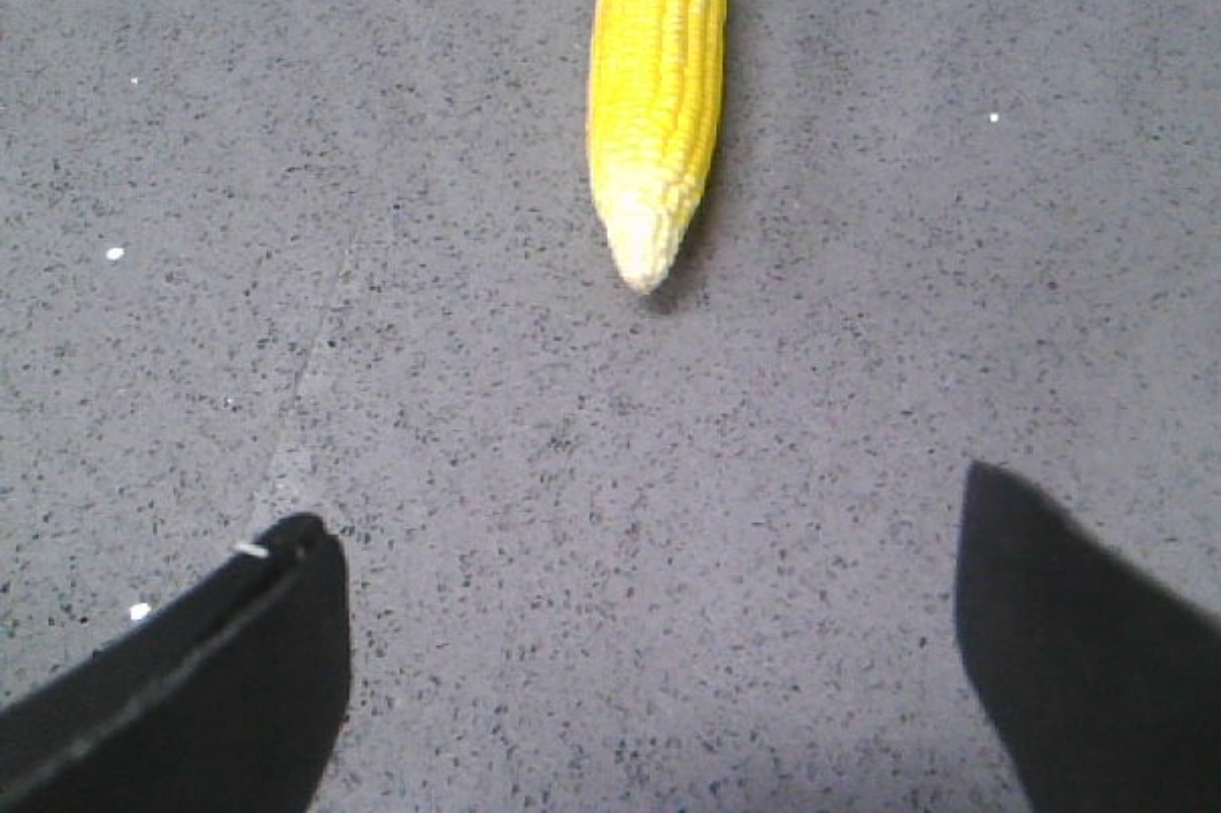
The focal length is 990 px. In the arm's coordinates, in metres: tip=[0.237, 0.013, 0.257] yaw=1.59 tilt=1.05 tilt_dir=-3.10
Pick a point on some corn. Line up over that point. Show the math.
Corn: at (656, 69)
Where the gripper would land: below the picture
Gap right in the picture ≈ -0.002 m
Gap up in the picture ≈ 0.223 m
Picture right, in the arm's axes = (cos(yaw), sin(yaw)) = (cos(1.59), sin(1.59)) = (-0.019, 1.000)
Picture up, in the arm's axes = (-sin(yaw), cos(yaw)) = (-1.000, -0.019)
Move = gap right × picture right + gap up × picture up = -0.002 × (-0.019, 1.000) + 0.223 × (-1.000, -0.019) = (-0.223, -0.006) m
Target = tip + move = (0.237, 0.013) + (-0.223, -0.006) = (0.014, 0.007) m
Length of the move = √((-0.223)² + (-0.006)²) = 0.223 m
Lined up before the move (within 0.02 m)? 0.223 ≥ 0.02, so no
